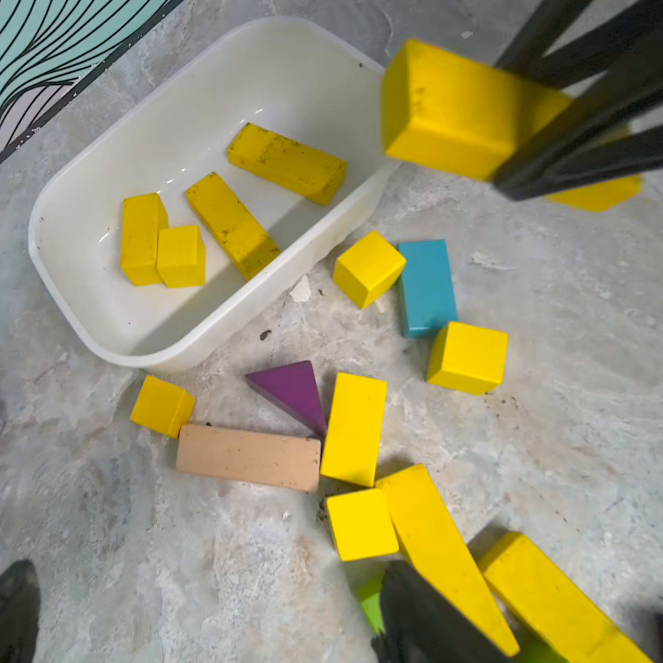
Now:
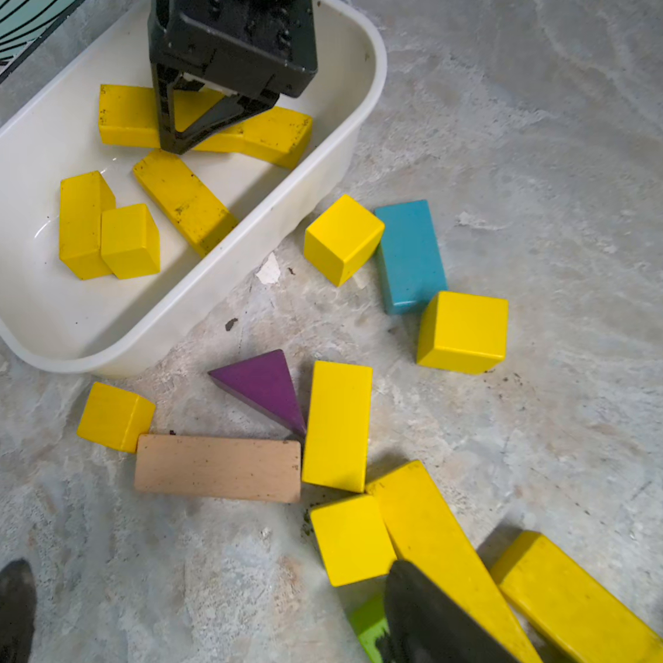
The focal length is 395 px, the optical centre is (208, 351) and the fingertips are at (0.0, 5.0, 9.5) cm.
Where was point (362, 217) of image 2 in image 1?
[386, 251]
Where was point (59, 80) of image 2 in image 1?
[132, 114]
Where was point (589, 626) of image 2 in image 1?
[556, 612]
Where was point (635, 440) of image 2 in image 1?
[612, 462]
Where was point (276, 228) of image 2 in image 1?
[310, 256]
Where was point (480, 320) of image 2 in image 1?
[483, 348]
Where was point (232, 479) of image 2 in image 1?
[259, 467]
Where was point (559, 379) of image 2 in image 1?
[551, 404]
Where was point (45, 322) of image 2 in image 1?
[103, 320]
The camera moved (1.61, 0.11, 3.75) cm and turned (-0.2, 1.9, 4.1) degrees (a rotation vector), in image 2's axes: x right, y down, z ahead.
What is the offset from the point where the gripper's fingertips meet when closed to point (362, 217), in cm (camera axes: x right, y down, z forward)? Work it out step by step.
Same point in image 1: (386, 251)
Lens distortion: small
With the camera's turn undone = (386, 251) rotated by (0.2, -1.9, -4.1) degrees = (363, 239)
Disparity in y = 239 − 217 = 22 px
Pixels from centre = 239 − 351 = -112 px
Depth = (focal length × move down − pixels from centre × move ahead) / disparity = (395 × 0.11 − (-112) × 3.75) / 22 = (43.45 − (-420)) / 22 = 463.45 / 22 = 21.1 cm
Right of the camera ≈ 8.3 cm
Down from the camera ≈ -6.7 cm
From the fingertips = (right, down, depth) − fingertips = (8.3, -6.7, 21.1) − (0.0, 5.0, 9.5) = (8.3, -11.7, 11.6) cm
Would the fingertips close on that exact spot? no
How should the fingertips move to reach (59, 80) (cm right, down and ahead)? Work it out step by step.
Same point in image 1: (132, 114)
Lens distortion: small
With the camera's turn undone = (132, 114) rotated by (0.2, -1.9, -4.1) degrees = (101, 117)
Disparity in x = 101 − 59 = 42 px
Pixels from centre = 101 − 208 = -107 px
Depth = (focal length × move right − pixels from centre × move ahead) / disparity = (395 × 1.61 − (-107) × 3.75) / 42 = (635.95 − (-401.25)) / 42 = 1037.2 / 42 = 24.7 cm
Right of the camera ≈ -9.3 cm
Down from the camera ≈ -15.9 cm
From the fingertips = (right, down, depth) − fingertips = (-9.3, -15.9, 24.7) − (0.0, 5.0, 9.5) = (-9.3, -20.9, 15.2) cm
Would the fingertips close on that exact spot? no
